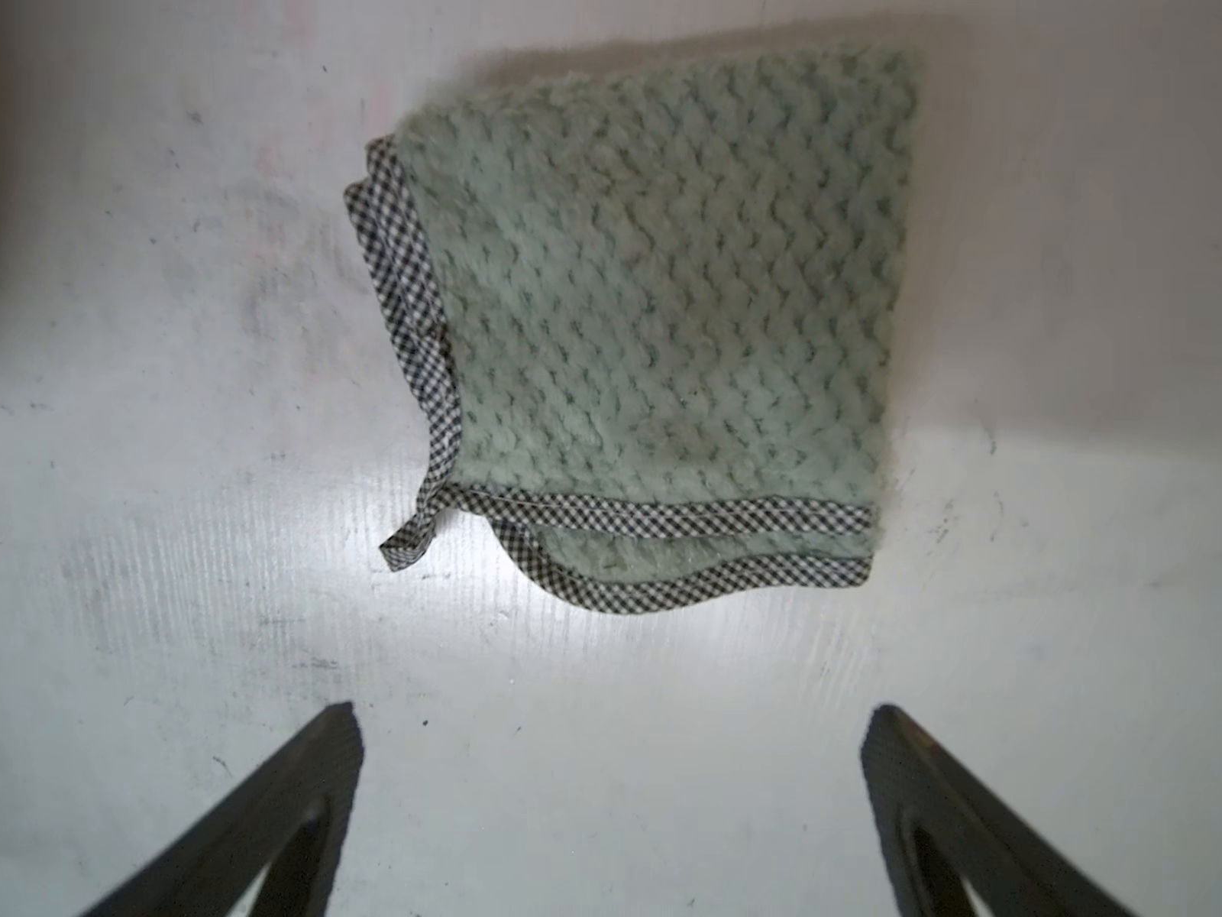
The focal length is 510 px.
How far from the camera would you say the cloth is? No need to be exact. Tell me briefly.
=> In this image, the depth of the cloth is roughly 12 cm.
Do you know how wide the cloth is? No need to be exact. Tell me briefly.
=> Measured across, the cloth comes to 13 cm.
